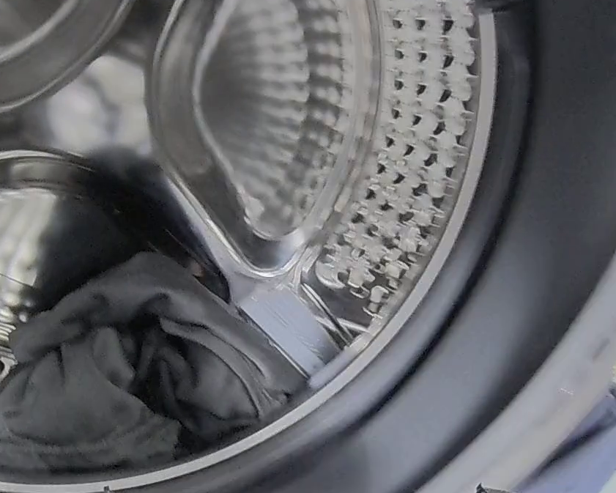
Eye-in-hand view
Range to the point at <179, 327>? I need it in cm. Its depth is about 19.6 cm.
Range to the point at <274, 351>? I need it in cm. Its depth is about 20.8 cm.
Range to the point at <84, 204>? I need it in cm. Its depth is about 29.6 cm.
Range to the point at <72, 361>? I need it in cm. Its depth is about 17.7 cm.
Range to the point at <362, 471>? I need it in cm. Its depth is about 15.6 cm.
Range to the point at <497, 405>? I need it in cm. Its depth is about 13.2 cm.
